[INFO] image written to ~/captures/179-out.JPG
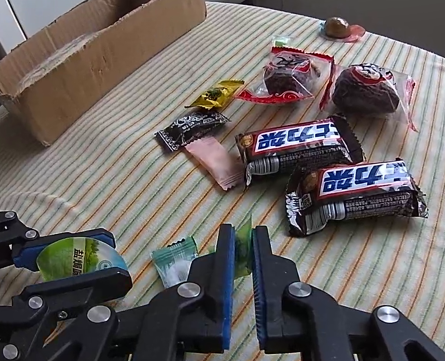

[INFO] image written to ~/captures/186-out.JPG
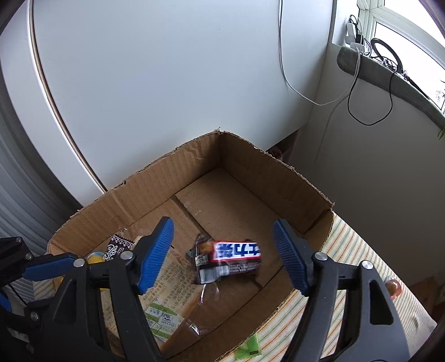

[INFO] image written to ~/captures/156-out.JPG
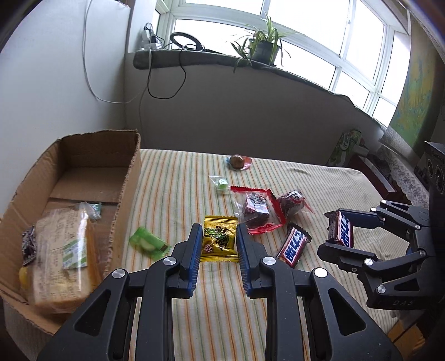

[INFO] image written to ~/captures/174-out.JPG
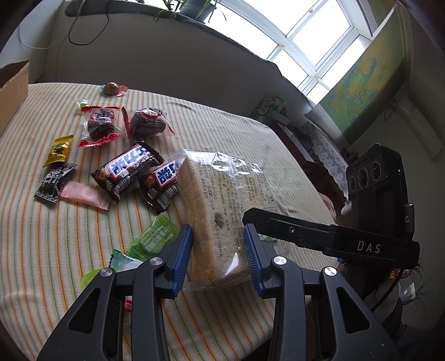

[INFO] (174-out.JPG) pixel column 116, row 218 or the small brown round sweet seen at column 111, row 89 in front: Pixel column 116, row 218
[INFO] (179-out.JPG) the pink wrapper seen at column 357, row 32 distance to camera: 0.25 m
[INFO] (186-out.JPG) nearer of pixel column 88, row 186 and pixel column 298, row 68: Pixel column 88, row 186
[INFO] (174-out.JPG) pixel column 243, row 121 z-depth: 0.41 m
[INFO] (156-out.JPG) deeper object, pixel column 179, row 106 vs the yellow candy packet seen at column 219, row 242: Pixel column 179, row 106
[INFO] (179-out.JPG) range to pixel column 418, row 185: 0.15 m
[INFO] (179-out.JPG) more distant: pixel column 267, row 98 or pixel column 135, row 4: Pixel column 135, row 4
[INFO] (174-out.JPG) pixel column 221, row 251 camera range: 0.11 m
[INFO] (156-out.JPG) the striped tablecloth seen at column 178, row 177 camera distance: 0.26 m
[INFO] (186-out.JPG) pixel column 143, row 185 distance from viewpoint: 0.18 m
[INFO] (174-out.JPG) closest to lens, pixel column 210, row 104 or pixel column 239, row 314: Pixel column 239, row 314
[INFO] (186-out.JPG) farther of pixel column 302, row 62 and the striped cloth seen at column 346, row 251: Pixel column 302, row 62
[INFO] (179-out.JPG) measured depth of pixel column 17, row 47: 0.27 m
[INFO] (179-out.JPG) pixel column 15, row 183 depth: 0.21 m
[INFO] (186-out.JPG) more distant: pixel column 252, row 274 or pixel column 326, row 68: Pixel column 326, row 68
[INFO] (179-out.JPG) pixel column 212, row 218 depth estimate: 0.16 m
